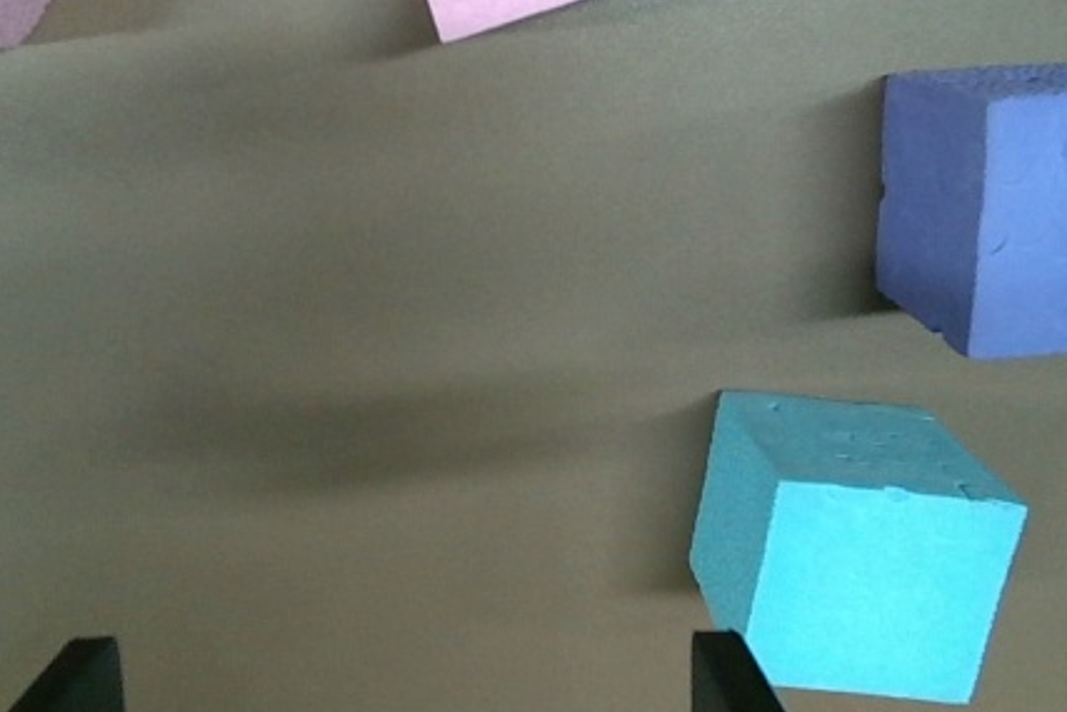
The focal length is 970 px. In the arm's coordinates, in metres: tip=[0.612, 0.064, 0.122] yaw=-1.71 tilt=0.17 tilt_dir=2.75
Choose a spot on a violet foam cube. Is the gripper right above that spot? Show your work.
Violet foam cube: pixel (1063, 208)
Where the gripper would land: (449, 381)
Offset right in the picture ≈ 0.138 m
Offset up in the picture ≈ 0.062 m
Picture right, in the arm's axes = (cos(yaw), sin(yaw)) = (cos(-1.71), sin(-1.71)) = (-0.139, -0.990)
Picture up, in the arm's axes = (-sin(yaw), cos(yaw)) = (0.990, -0.139)
Move = offset right × picture right + offset up × picture up = 0.138 × (-0.139, -0.990) + 0.062 × (0.990, -0.139) = (0.042, -0.145) m
Target = tip + move = (0.612, 0.064) + (0.042, -0.145) = (0.654, -0.081) m
Distance to move = √(0.042² + (-0.145)²) = 0.151 m
Lined up (within 0.02 m)? 0.151 ≥ 0.02, so no
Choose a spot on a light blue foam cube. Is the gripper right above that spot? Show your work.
Light blue foam cube: pixel (855, 545)
Where the gripper would land: (449, 381)
Offset right in the picture ≈ 0.101 m
Offset up in the picture ≈ -0.021 m
Picture right, in the arm's axes = (cos(yaw), sin(yaw)) = (cos(-1.71), sin(-1.71)) = (-0.139, -0.990)
Picture up, in the arm's axes = (-sin(yaw), cos(yaw)) = (0.990, -0.139)
Move = offset right × picture right + offset up × picture up = 0.101 × (-0.139, -0.990) + (-0.021) × (0.990, -0.139) = (-0.035, -0.097) m
Target = tip + move = (0.612, 0.064) + (-0.035, -0.097) = (0.577, -0.033) m
Distance to move = √((-0.035)² + (-0.097)²) = 0.103 m
Lined up (within 0.02 m)? 0.103 ≥ 0.02, so no
